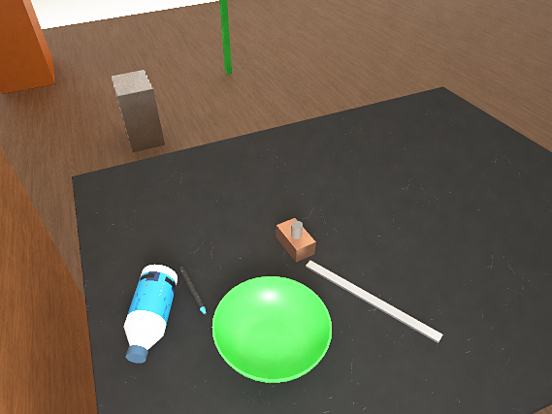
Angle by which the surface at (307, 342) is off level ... 31 degrees
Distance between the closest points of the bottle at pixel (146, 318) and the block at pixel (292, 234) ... 8.4 inches
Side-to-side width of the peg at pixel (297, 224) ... 0.8 inches
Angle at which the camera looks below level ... 42 degrees
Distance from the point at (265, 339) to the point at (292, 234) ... 8.1 inches
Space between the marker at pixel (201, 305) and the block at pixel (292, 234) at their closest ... 7.5 inches
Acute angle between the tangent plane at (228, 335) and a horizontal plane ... 42 degrees
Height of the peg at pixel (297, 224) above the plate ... 1.1 inches
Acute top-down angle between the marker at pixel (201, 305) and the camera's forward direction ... 31 degrees
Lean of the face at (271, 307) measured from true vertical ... 60 degrees
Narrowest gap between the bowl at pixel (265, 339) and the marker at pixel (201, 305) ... 1.6 inches
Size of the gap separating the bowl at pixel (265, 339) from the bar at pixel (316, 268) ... 3.1 inches
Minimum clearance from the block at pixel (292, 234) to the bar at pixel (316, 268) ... 0.5 inches
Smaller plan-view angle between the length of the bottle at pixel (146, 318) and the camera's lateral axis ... 88 degrees
